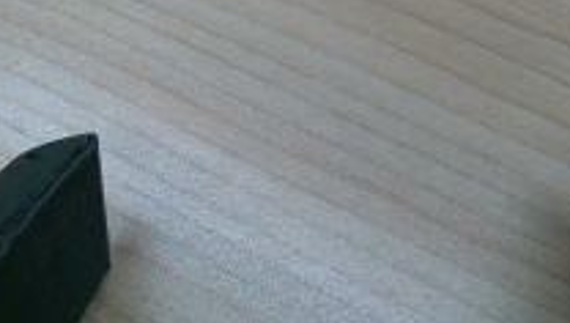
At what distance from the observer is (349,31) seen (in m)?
0.12

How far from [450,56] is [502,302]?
50mm

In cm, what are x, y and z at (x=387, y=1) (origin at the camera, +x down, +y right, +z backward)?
(-3.5, 2.2, -12.8)

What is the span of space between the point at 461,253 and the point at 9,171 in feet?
0.24

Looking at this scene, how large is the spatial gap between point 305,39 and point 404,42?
0.02 metres

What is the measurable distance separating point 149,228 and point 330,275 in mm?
33

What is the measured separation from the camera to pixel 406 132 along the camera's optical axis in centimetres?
11.5

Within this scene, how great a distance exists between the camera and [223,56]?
0.402 ft

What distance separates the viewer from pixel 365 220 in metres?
0.11

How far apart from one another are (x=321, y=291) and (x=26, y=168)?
0.171 feet

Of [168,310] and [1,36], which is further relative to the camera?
[1,36]

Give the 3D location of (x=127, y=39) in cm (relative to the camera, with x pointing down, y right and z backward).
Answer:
(-2.6, -3.3, -12.4)

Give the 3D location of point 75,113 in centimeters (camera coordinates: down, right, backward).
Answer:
(-0.9, -4.1, -11.7)

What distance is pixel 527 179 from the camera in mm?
110

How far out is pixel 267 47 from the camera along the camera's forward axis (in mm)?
123

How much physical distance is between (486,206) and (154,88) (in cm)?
6.8

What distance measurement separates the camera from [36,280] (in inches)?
2.76

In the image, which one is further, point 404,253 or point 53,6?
point 53,6

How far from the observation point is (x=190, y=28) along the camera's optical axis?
0.411 ft

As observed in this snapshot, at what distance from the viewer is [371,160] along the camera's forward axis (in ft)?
0.37
